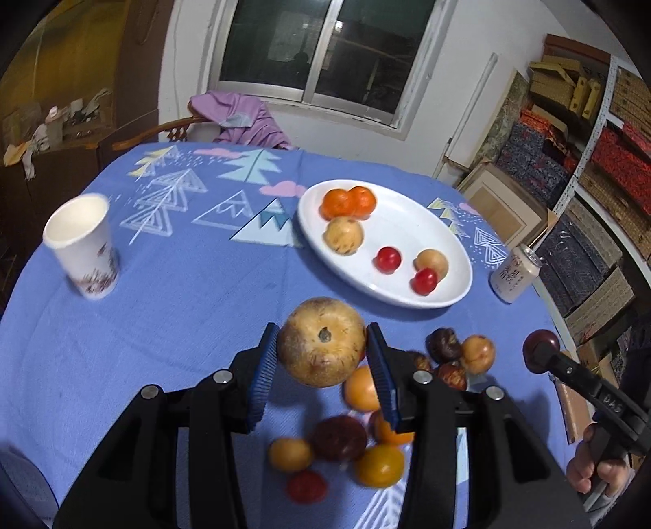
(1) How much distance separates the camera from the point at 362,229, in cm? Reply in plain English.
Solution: Relative to the camera, the point at 362,229 sits at a depth of 29.0 cm.
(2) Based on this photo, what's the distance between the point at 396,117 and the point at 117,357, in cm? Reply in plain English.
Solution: The straight-line distance between the point at 396,117 and the point at 117,357 is 158.7 cm.
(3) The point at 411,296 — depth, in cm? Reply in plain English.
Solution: The camera sees the point at 411,296 at a depth of 27.8 cm.
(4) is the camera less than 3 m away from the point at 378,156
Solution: yes
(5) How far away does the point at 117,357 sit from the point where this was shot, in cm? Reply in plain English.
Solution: In camera coordinates, the point at 117,357 has a depth of 14.8 cm.
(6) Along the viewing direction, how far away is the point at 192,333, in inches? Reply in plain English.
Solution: In this image, the depth of the point at 192,333 is roughly 7.5 in.
